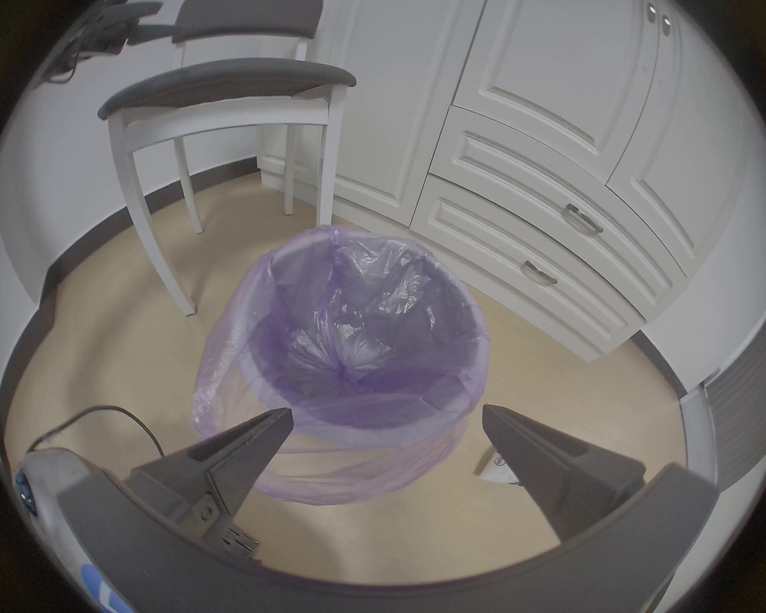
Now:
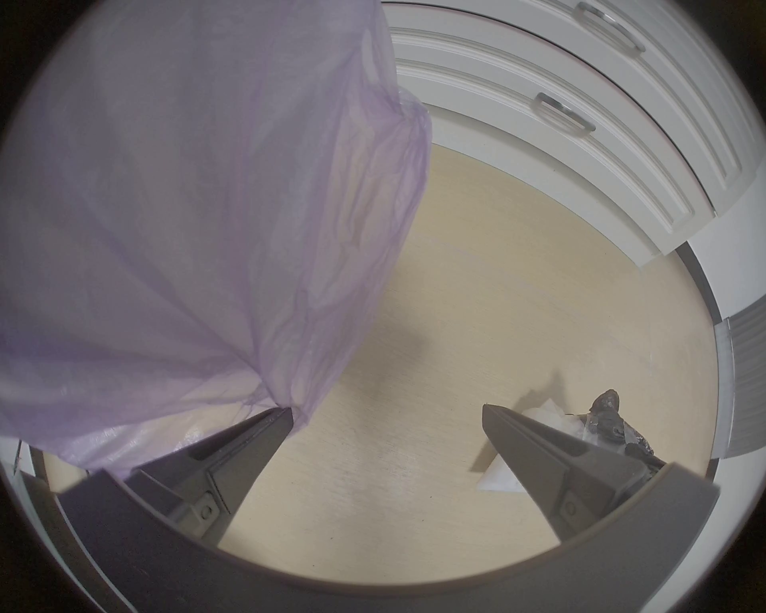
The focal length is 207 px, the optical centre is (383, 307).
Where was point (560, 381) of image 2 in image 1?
hidden
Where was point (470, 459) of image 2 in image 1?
[474, 466]
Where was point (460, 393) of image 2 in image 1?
[468, 429]
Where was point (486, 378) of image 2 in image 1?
[481, 423]
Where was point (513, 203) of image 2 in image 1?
[500, 325]
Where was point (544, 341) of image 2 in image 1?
[512, 407]
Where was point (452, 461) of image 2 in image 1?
[465, 466]
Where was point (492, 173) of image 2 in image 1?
[489, 303]
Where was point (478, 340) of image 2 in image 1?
[477, 403]
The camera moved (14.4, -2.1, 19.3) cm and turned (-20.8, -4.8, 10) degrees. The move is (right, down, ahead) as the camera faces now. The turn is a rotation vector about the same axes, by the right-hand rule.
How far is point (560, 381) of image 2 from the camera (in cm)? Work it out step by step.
Match in image 1: hidden, so can't triangulate
Depth ≈ 20.3 cm
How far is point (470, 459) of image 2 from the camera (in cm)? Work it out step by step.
Match in image 1: (474, 466)
Lens distortion: too large to triangulate
Depth ≈ 17.2 cm
